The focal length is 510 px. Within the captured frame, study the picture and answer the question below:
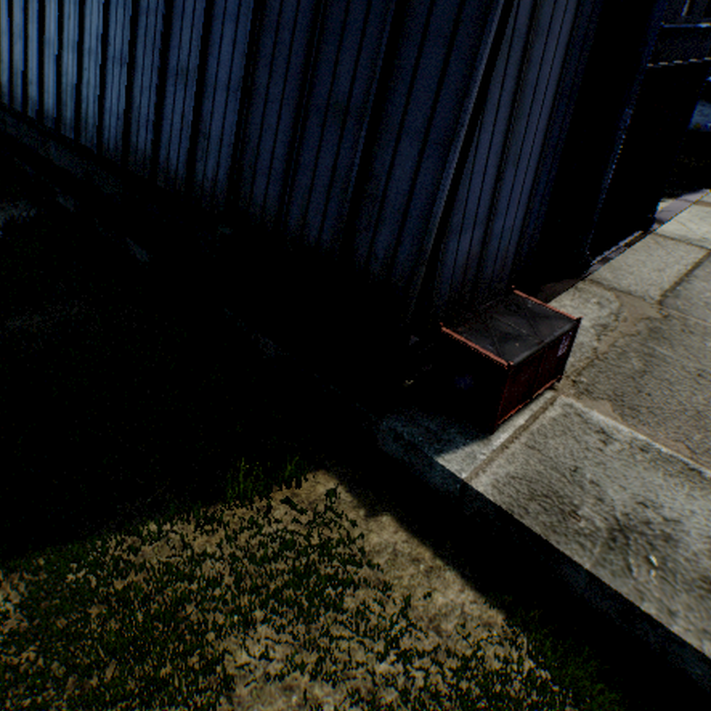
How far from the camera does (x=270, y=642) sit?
5.75 meters

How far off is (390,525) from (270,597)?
1764 mm

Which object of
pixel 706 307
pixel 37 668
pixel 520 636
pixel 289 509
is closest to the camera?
pixel 37 668

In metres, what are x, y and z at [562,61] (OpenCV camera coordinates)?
(3.10, -4.44, 7.43)

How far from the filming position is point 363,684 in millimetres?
5538

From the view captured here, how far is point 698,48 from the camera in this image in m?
11.2

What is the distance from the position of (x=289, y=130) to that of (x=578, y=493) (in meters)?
6.53

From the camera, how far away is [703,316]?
35.3 feet

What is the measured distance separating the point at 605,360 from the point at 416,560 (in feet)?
16.5

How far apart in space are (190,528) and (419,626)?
2.96m

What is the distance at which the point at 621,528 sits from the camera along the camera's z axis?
6462mm

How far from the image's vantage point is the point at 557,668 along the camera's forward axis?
571 centimetres

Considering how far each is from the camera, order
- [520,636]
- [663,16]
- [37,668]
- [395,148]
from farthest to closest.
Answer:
[663,16] > [395,148] > [520,636] > [37,668]

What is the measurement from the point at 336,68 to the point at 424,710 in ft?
25.1

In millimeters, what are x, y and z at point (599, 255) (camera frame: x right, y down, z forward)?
(5891, -2492, 12633)

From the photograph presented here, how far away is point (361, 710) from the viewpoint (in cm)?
537

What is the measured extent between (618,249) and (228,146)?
10.0 metres

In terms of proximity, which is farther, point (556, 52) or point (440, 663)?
point (556, 52)

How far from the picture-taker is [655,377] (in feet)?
29.3

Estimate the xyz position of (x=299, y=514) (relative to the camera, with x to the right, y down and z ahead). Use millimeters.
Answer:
(-765, 2036, 7014)

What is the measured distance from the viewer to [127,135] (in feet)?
36.5

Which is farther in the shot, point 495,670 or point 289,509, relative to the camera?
point 289,509

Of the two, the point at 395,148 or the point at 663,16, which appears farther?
the point at 663,16
